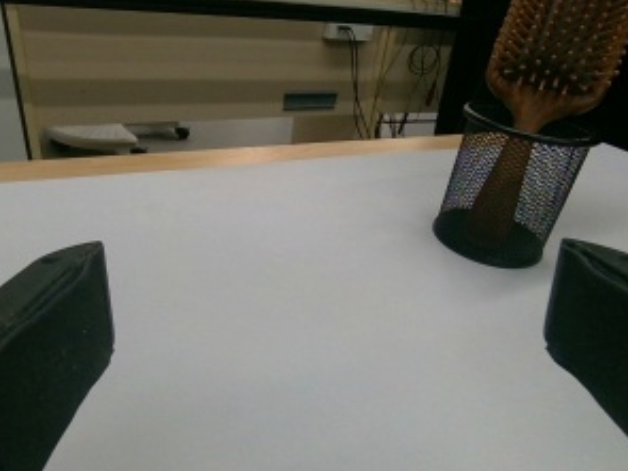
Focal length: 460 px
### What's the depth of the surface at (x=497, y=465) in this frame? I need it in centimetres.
19.9 cm.

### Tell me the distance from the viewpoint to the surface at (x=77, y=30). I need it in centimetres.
116.2 cm.

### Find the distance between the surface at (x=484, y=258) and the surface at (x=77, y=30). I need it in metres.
1.239 m.

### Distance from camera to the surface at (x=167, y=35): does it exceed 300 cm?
No.

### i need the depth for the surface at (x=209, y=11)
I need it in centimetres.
103.9 cm.

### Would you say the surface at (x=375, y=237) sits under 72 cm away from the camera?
Yes.

